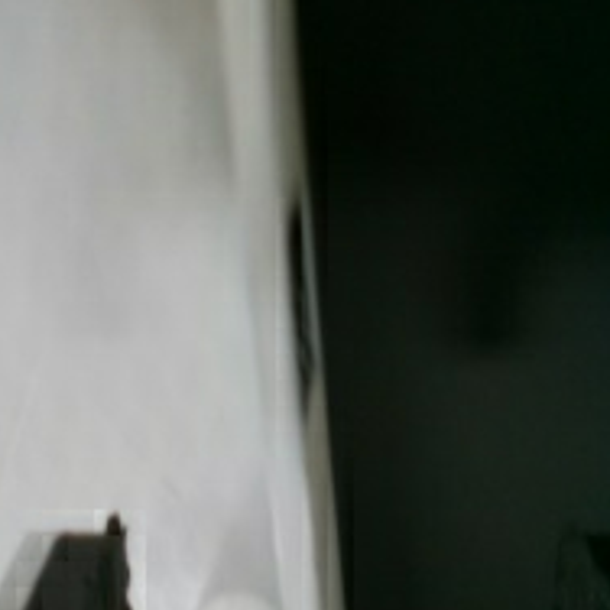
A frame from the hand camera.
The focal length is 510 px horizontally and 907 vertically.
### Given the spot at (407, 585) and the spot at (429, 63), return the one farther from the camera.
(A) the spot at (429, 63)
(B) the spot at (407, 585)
B

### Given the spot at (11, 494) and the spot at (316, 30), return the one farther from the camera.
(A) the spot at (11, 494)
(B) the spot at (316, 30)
A

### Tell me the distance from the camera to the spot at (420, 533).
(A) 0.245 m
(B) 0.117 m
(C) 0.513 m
B

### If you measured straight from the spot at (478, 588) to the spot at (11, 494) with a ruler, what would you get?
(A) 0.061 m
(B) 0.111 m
B

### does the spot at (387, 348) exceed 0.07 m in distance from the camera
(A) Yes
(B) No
A

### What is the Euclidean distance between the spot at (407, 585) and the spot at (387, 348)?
0.034 m.

